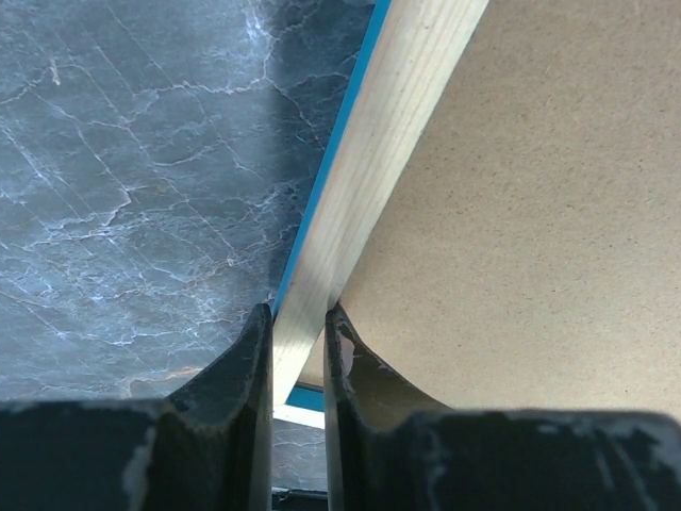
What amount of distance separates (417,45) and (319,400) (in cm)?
13.6

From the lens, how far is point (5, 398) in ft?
0.80

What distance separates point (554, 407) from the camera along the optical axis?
0.20 metres

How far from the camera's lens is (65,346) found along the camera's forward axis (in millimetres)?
198

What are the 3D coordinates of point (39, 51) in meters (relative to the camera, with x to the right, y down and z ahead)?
(-0.070, -0.048, 0.101)

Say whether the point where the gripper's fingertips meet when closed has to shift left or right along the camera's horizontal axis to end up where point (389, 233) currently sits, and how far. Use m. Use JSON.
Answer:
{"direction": "right", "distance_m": 0.027}

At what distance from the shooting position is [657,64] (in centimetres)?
9.8

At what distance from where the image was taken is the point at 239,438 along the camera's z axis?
63mm

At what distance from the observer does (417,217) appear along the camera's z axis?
0.13m

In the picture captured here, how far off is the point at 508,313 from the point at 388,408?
0.327ft

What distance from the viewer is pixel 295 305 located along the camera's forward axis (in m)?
0.14

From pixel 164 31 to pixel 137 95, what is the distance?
0.02 meters

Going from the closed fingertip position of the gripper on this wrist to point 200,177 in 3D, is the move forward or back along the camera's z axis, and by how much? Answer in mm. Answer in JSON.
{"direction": "back", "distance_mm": 23}

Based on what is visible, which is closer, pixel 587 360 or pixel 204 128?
pixel 204 128

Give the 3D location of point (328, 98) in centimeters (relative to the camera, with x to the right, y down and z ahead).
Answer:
(-0.3, -3.7, 10.7)

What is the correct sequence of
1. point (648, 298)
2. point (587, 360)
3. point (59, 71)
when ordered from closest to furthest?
point (59, 71)
point (648, 298)
point (587, 360)

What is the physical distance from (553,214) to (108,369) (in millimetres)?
199

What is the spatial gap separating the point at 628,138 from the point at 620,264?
0.04 m

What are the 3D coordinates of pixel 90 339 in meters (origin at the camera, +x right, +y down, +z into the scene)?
(-0.109, 0.036, 0.192)

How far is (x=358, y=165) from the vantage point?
112 millimetres

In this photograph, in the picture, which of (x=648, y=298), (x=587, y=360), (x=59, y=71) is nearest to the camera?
(x=59, y=71)

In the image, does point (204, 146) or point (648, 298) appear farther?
point (648, 298)

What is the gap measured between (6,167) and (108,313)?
7.0cm

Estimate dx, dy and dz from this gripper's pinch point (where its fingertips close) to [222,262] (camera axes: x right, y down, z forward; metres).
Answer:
(-0.026, -0.017, 0.002)

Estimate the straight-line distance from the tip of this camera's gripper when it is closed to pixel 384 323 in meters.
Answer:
0.03

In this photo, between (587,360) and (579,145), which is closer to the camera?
(579,145)

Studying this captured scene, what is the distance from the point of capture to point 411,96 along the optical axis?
0.332 feet
